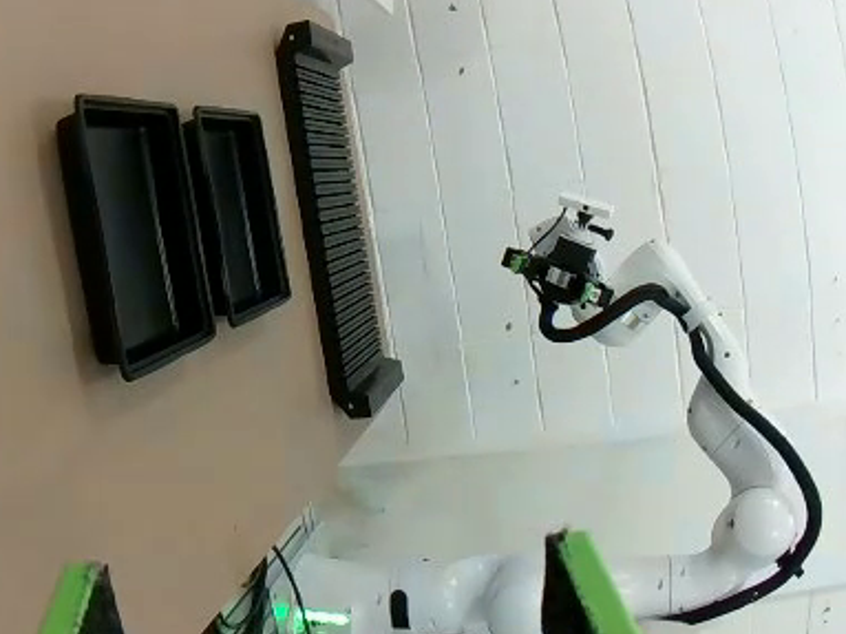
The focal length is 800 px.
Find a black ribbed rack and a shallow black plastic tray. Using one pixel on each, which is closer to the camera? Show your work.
Black ribbed rack: at (363, 374), depth ≈ 101.5 cm
Shallow black plastic tray: at (122, 146), depth ≈ 57.2 cm
Depths: 57.2 < 101.5
Closer to the camera: shallow black plastic tray
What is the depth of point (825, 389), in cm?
190.5
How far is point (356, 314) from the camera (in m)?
1.029
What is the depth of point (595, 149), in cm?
197.8
